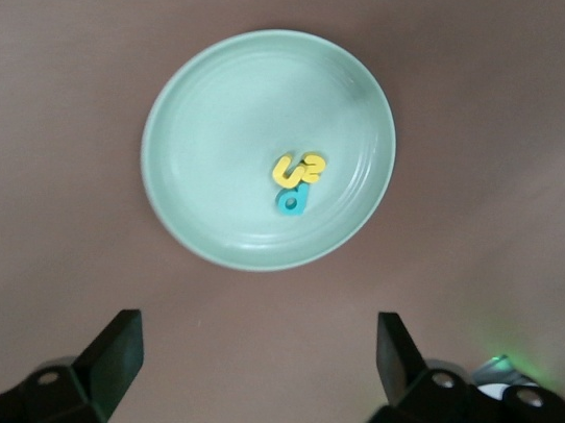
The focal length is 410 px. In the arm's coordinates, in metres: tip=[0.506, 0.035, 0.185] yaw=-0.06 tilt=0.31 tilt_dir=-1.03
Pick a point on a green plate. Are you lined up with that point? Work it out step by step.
Green plate: at (265, 95)
Where the gripper would land: (233, 165)
Error right in the picture ≈ 0.029 m
Error up in the picture ≈ 0.058 m
Picture right, in the arm's axes = (cos(yaw), sin(yaw)) = (cos(-0.06), sin(-0.06)) = (0.998, -0.060)
Picture up, in the arm's axes = (-sin(yaw), cos(yaw)) = (0.060, 0.998)
Move = error right × picture right + error up × picture up = 0.029 × (0.998, -0.060) + 0.058 × (0.060, 0.998) = (0.032, 0.056) m
Target = tip + move = (0.506, 0.035) + (0.032, 0.056) = (0.538, 0.091) m
Distance to move = √(0.032² + 0.056²) = 0.064 m
Lined up (within 0.02 m)? 0.064 ≥ 0.02, so no
